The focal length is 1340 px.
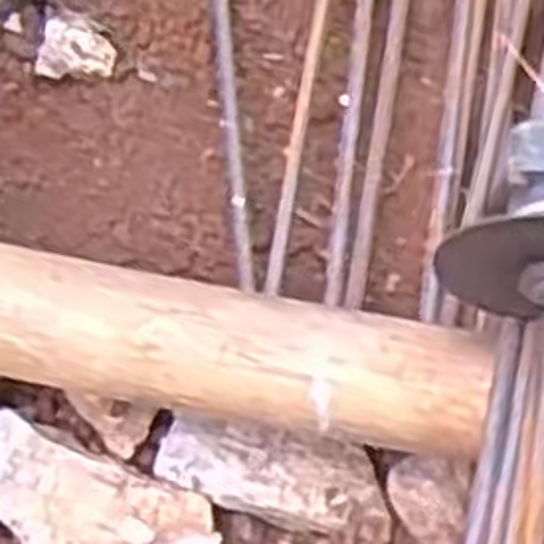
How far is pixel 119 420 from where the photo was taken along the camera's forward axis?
54.2 centimetres

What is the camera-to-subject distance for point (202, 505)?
0.534 m

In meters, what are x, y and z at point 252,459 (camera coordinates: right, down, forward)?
(-0.007, 0.074, 0.529)

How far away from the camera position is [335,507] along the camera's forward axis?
52.5 centimetres

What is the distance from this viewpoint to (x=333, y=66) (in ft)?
2.027

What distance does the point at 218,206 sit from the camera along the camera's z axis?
0.596 meters

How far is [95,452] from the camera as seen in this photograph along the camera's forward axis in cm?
55.0

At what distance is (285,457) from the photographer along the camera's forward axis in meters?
0.529

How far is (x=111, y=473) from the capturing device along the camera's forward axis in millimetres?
536

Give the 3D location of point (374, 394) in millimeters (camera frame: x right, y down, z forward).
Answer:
(37, 44, 484)

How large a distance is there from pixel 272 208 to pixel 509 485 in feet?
0.628

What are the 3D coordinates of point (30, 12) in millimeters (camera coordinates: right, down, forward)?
(-112, -121, 639)

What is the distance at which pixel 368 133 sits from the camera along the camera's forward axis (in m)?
0.592
